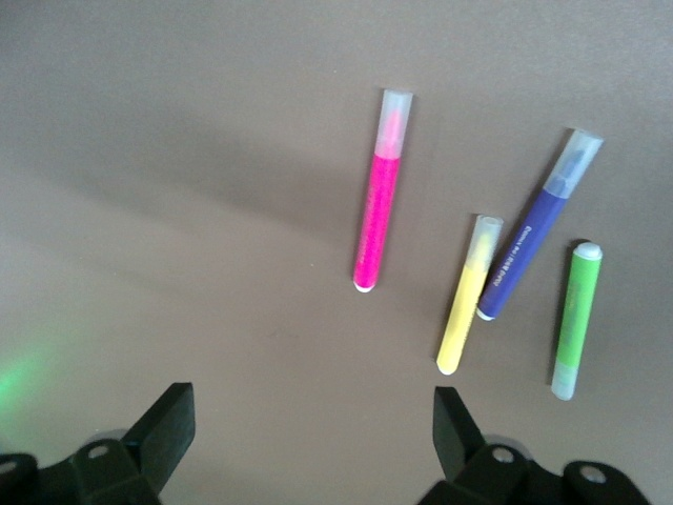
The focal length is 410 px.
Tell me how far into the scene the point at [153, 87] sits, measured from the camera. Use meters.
0.242 meters
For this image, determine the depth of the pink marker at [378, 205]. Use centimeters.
25.0 centimeters
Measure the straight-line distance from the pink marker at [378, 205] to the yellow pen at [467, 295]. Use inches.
3.5 inches
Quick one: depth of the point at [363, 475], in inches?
16.5 inches
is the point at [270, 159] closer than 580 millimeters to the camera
yes
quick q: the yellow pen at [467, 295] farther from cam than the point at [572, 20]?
yes
